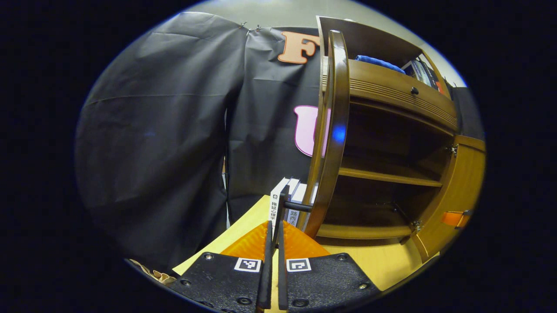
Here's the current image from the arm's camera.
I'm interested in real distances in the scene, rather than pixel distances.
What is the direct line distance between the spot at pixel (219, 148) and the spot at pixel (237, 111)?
It comes to 21.0cm.

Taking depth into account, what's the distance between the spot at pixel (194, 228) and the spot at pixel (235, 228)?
roughly 21.5cm

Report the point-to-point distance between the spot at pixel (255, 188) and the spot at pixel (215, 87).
The distance is about 59.4cm.

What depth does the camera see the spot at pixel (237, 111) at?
58.9cm.

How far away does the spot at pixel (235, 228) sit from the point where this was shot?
50.8cm or so.

